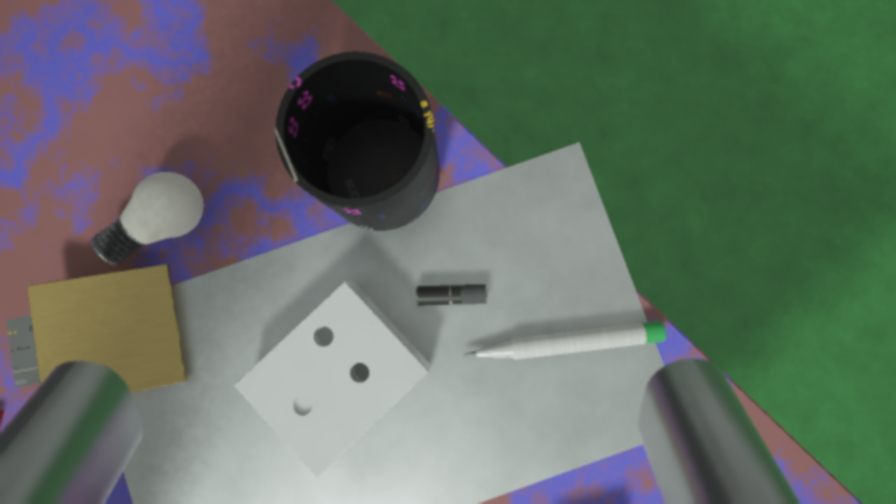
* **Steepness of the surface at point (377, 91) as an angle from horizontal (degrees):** 90 deg
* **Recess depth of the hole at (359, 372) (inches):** 0.8 inches
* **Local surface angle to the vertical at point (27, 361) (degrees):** 90 deg
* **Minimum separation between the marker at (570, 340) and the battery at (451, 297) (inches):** 1.1 inches
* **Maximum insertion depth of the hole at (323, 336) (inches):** 0.5 inches
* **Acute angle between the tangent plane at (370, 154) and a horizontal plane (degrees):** 0 deg
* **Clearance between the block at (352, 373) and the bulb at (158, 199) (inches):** 4.2 inches
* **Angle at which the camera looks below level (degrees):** 85 deg
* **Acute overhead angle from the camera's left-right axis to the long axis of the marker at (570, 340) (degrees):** 7 deg
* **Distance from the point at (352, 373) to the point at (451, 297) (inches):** 3.4 inches
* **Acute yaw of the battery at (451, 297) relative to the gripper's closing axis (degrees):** 1 deg
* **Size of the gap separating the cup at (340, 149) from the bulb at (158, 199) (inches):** 3.3 inches
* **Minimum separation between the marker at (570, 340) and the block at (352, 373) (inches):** 1.0 inches
